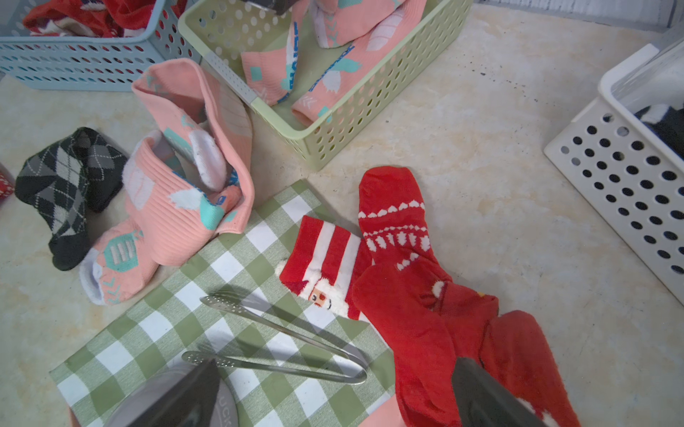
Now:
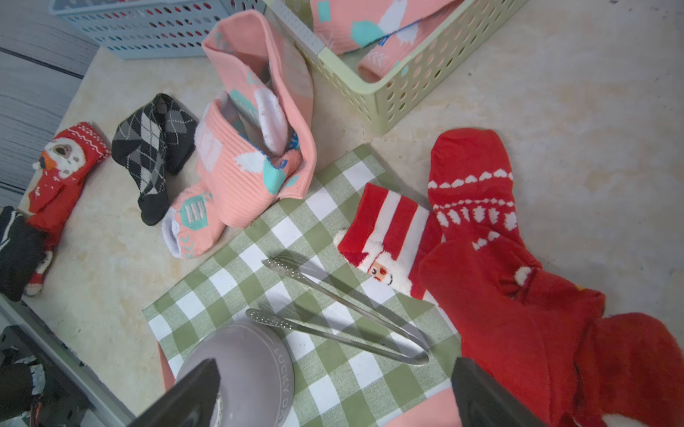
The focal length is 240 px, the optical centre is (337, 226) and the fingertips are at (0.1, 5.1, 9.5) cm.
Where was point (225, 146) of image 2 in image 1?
[158, 184]
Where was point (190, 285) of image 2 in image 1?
[115, 334]
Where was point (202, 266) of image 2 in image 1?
[130, 311]
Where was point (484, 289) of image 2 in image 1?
[408, 304]
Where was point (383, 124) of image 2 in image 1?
[316, 162]
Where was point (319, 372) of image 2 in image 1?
[264, 409]
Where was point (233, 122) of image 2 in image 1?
[166, 160]
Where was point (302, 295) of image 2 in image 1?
[245, 330]
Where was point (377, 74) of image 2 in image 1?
[308, 117]
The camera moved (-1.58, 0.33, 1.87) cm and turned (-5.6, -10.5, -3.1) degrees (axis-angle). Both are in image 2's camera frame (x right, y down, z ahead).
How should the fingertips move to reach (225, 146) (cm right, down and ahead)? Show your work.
Same point in image 1: (158, 184)
Lens distortion: small, but non-square pixels can throw off triangulation
Depth ≈ 23.6 cm
Right of the camera ≈ -11.0 cm
Down from the camera ≈ -7.4 cm
From the fingertips = (right, down, depth) − fingertips = (-11.0, -7.4, 23.6) − (0.1, 5.1, 9.5) = (-11.1, -12.5, 14.1) cm
Between the fingers? no
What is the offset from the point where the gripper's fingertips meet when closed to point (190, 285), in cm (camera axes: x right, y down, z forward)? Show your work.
Same point in image 1: (115, 334)
Lens distortion: small
With the camera's turn undone = (115, 334) rotated by (5.6, 10.5, 3.1) degrees = (187, 286)
Disparity in x = 187 − 190 = -3 px, too small to triangulate
Depth ≈ 27.6 cm
Right of the camera ≈ -16.9 cm
Down from the camera ≈ 6.2 cm
From the fingertips = (right, down, depth) − fingertips = (-16.9, 6.2, 27.6) − (0.1, 5.1, 9.5) = (-17.0, 1.1, 18.1) cm
Between the fingers? no
